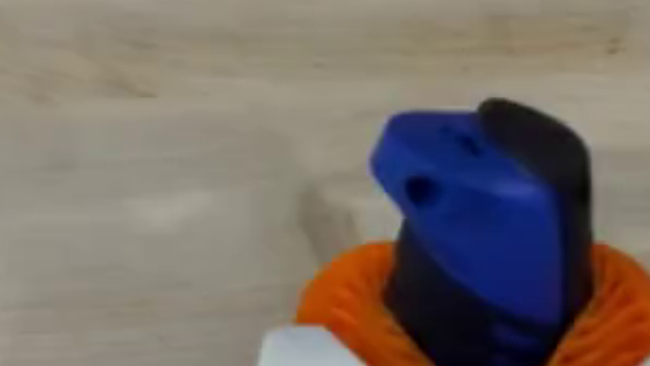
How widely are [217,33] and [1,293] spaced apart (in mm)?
158

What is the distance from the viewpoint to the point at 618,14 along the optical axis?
40.5 cm

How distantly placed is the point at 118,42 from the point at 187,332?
0.144 meters

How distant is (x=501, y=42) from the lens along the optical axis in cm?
40.5

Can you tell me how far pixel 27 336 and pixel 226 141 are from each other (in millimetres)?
127

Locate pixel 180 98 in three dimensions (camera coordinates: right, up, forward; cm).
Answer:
(-6.7, 4.1, 40.8)

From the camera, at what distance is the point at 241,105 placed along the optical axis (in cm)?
40.6

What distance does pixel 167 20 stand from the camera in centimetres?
41.3

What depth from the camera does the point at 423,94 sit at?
40.2 cm

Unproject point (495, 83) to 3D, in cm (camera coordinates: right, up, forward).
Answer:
(8.7, 5.2, 40.3)

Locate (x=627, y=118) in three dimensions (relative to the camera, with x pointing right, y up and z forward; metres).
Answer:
(0.157, 0.035, 0.397)

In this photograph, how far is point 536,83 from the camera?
1.318 ft

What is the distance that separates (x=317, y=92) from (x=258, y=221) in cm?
7.1

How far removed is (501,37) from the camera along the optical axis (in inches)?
15.97

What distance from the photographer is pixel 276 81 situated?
0.407m

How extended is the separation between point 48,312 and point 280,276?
10.6 cm

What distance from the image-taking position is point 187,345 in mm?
390

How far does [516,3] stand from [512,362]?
0.282 m
